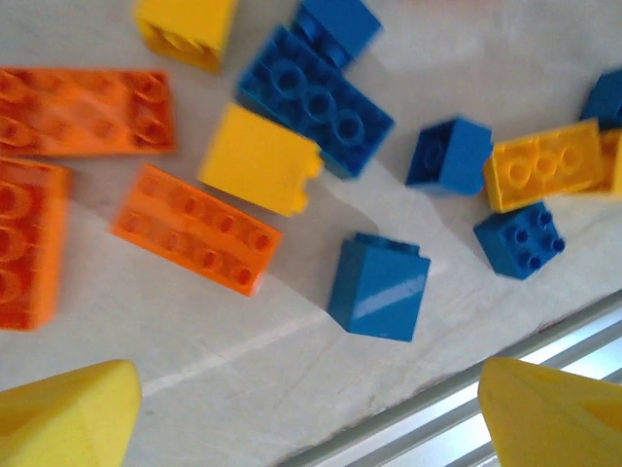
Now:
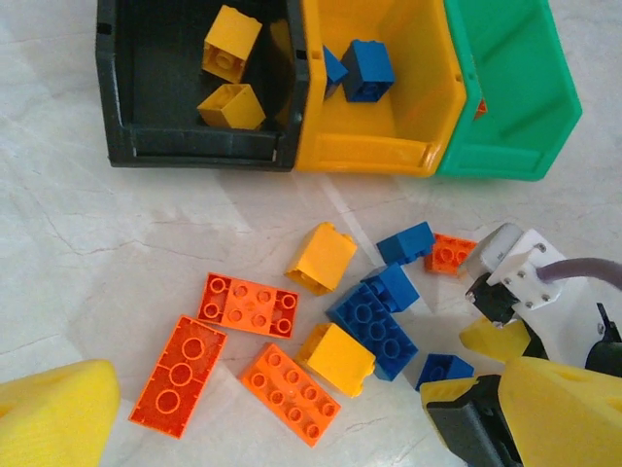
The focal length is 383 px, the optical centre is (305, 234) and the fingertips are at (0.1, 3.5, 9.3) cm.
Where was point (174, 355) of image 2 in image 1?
out of view
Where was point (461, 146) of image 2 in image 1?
out of view
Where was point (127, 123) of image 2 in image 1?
out of view
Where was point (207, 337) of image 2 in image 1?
[25, 178]
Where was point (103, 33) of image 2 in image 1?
out of view
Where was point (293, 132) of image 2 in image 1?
out of view
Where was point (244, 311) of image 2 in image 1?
[76, 122]
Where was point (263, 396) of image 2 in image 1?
[150, 243]
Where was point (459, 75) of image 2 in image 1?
out of view
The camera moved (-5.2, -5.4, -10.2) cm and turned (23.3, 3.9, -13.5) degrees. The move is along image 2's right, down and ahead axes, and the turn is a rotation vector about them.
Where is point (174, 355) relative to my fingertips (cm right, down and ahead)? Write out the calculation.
Match in image 1: out of view, so can't triangulate
Depth ≈ 23.0 cm
Right of the camera = (x - centre x) * depth / focal length = (174 - 305) * 23.0 / 383 = -7.9 cm
Down from the camera = (y - centre y) * depth / focal length = (355 - 234) * 23.0 / 383 = 7.3 cm
From the fingertips = (right, down, depth) - fingertips = (-7.9, 7.3, 23.0) - (0.1, 3.5, 9.3) = (-8.0, 3.8, 13.7) cm
Is that point where the fingertips would close? no
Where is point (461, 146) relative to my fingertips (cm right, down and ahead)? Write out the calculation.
Match in image 1: out of view, so can't triangulate
Depth ≈ 30.2 cm
Right of the camera = (x - centre x) * depth / focal length = (461 - 305) * 30.2 / 383 = 12.3 cm
Down from the camera = (y - centre y) * depth / focal length = (146 - 234) * 30.2 / 383 = -6.9 cm
From the fingertips = (right, down, depth) - fingertips = (12.3, -6.9, 30.2) - (0.1, 3.5, 9.3) = (12.2, -10.4, 20.9) cm
Is that point where the fingertips would close? no
